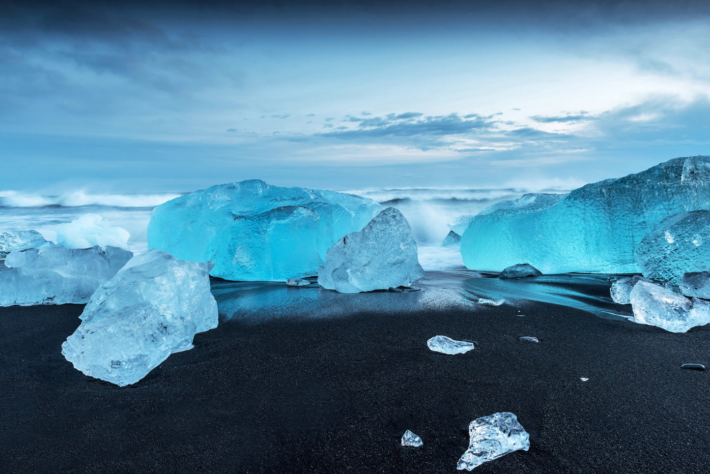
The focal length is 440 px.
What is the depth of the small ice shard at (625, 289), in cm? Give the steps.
Edges: (614, 301), (640, 275)
True size ≈ 25.9 cm
Size in pixels = sqrt((640 - 614)^2 + (301 - 275)^2) = 37 px
Depth = focal length * true size / size in pixels = 440 * 25.9 / 37 = 308.0 cm
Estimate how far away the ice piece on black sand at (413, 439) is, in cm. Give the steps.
Edges: (400, 443), (423, 443)
True size ≈ 7.1 cm
Size in pixels = 423 - 400 = 23 px
Depth = focal length * true size / size in pixels = 440 * 7.1 / 23 = 135.8 cm
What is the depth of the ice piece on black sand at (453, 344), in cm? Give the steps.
Edges: (428, 339), (470, 349)
True size ≈ 21.5 cm
Size in pixels = sqrt((470 - 428)^2 + (349 - 339)^2) = 43 px
Depth = focal length * true size / size in pixels = 440 * 21.5 / 43 = 220.0 cm
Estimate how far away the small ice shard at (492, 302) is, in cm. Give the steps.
Edges: (477, 301), (504, 302)
True size ≈ 18.9 cm
Size in pixels = sqrt((504 - 477)^2 + (302 - 301)^2) = 27 px
Depth = focal length * true size / size in pixels = 440 * 18.9 / 27 = 308.0 cm
